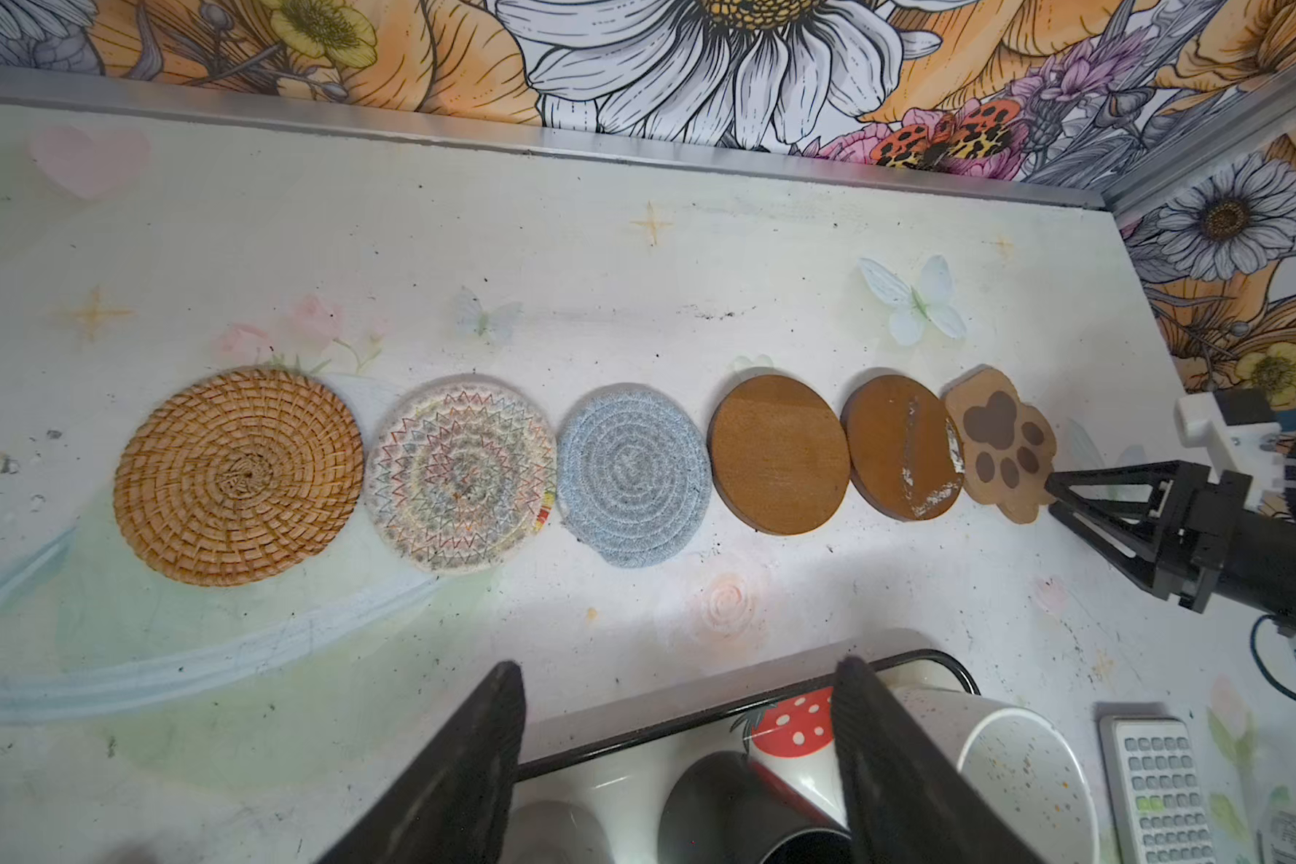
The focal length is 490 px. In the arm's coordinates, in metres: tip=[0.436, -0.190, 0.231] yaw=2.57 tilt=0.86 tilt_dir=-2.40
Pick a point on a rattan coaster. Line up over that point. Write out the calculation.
Rattan coaster: pixel (237, 474)
Going straight down, the gripper lands at: (572, 635)
Gap right in the picture: about -0.179 m
Gap up in the picture: about 0.076 m
Picture right, in the arm's axes = (cos(yaw), sin(yaw)) = (cos(2.57), sin(2.57)) = (-0.841, 0.541)
Picture up, in the arm's axes = (-sin(yaw), cos(yaw)) = (-0.541, -0.841)
Move = gap right * picture right + gap up * picture up = -0.179 * (-0.841, 0.541) + 0.076 * (-0.541, -0.841) = (0.109, -0.161) m
Goal = tip + move = (0.436, -0.190) + (0.109, -0.161) = (0.545, -0.351) m
Distance to move = sqrt(0.109^2 + (-0.161)^2) = 0.194 m
Already lined up (within 0.02 m)? 0.194 >= 0.02, so no
